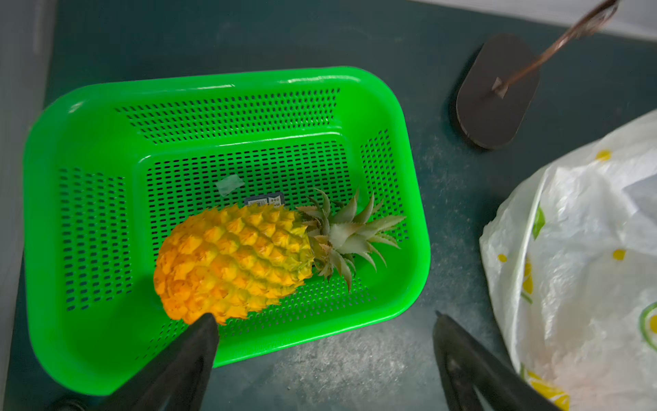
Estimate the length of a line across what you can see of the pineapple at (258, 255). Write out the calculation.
Actual span ≈ 25.1 cm
Opposite edges: (154, 284), (399, 216)
Apparent span = √((399 − 154)² + (284 − 216)²) = 254 px
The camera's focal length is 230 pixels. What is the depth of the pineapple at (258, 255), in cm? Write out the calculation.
Depth = focal length × actual span ÷ apparent span = 230 × 25.1 ÷ 254 = 22.7 cm
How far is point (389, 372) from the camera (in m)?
0.327
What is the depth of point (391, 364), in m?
0.329
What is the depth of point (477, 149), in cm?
38.9
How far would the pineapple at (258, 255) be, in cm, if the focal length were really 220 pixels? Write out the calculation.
Depth = focal length × actual span ÷ apparent span = 220 × 25.1 ÷ 254 = 21.7 cm
